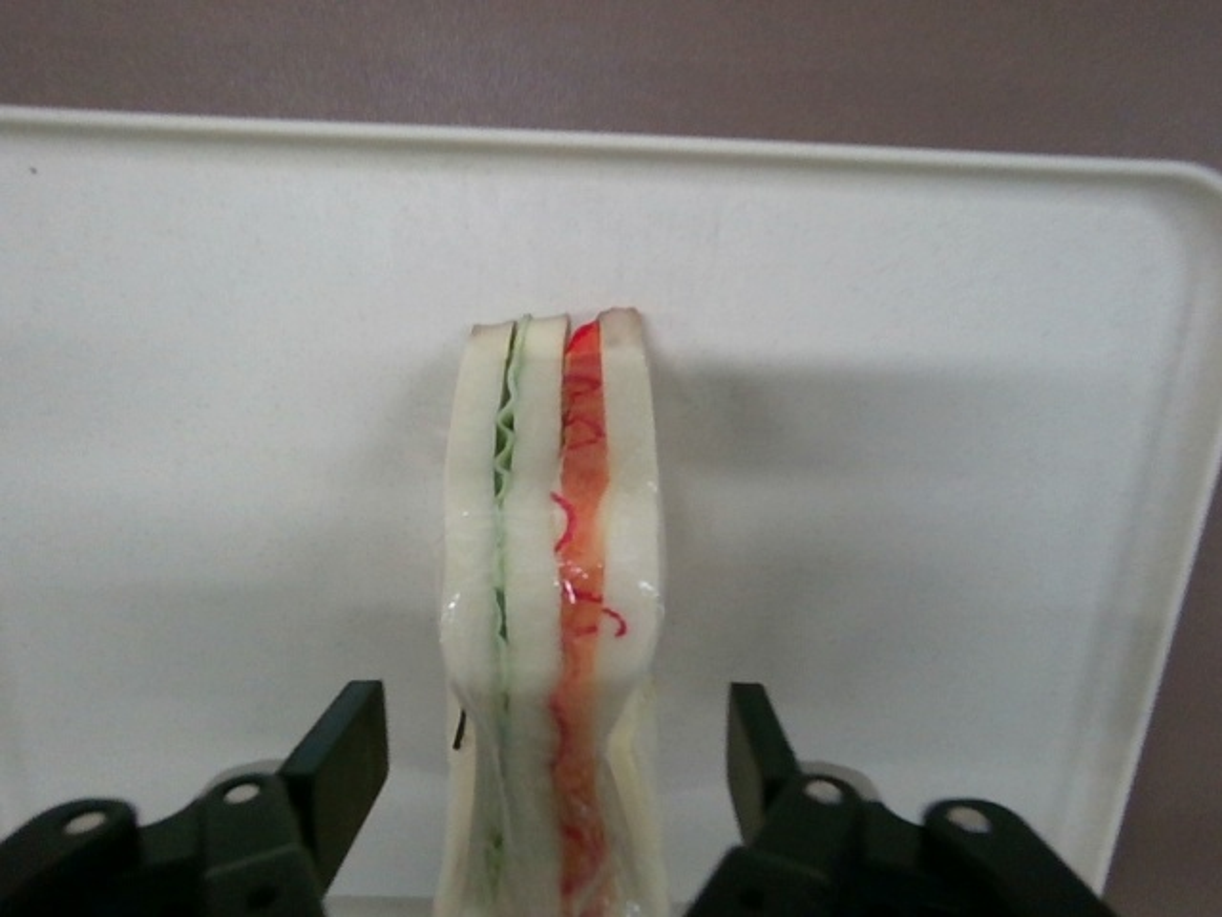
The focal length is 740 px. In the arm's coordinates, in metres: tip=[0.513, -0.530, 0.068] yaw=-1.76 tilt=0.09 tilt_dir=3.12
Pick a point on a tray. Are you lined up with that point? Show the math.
Tray: pixel (940, 363)
Spot straight below the gripper: (561, 705)
Error right in the image ≈ 0.106 m
Error up in the image ≈ 0.067 m
Image right, in the arm's axes = (cos(yaw), sin(yaw)) = (cos(-1.76), sin(-1.76)) = (-0.188, -0.982)
Image up, in the arm's axes = (-sin(yaw), cos(yaw)) = (0.982, -0.188)
Move = error right × image right + error up × image up = 0.106 × (-0.188, -0.982) + 0.067 × (0.982, -0.188) = (0.046, -0.117) m
Goal = tip + move = (0.513, -0.530) + (0.046, -0.117) = (0.559, -0.647) m
Length of the move = √(0.046² + (-0.117)²) = 0.126 m
Lined up (within 0.02 m)? 0.126 ≥ 0.02, so no
